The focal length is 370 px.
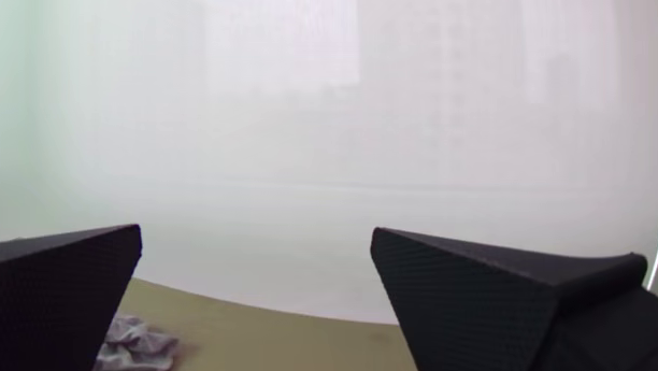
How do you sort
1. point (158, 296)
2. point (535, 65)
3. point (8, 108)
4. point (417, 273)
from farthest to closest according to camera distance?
point (8, 108)
point (158, 296)
point (535, 65)
point (417, 273)

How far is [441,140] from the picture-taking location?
1.766 ft

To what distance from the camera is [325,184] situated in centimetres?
57.9

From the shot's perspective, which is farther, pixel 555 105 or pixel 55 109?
pixel 55 109

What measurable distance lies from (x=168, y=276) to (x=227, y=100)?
36.7cm

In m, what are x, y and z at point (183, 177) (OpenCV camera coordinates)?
(-0.254, -0.010, 0.614)

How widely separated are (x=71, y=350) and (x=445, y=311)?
0.082 meters

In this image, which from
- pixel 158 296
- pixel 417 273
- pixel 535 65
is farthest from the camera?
pixel 158 296

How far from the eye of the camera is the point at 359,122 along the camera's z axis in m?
0.550

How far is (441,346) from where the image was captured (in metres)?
0.077

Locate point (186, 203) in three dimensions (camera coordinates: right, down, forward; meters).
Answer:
(-0.251, 0.036, 0.624)

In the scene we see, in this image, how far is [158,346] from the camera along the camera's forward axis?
0.422 m

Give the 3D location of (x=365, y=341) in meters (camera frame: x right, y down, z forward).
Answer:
(0.062, 0.234, 0.521)

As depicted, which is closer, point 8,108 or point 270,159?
point 270,159

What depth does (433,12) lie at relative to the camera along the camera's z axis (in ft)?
1.633

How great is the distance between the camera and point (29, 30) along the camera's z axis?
607mm

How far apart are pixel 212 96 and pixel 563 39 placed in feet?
1.955

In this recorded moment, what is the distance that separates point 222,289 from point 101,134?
0.387 m

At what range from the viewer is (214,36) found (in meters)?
0.553

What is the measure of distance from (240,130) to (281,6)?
211 millimetres

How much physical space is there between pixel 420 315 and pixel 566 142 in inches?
22.35

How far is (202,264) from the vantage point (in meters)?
0.644

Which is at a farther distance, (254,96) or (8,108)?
(8,108)
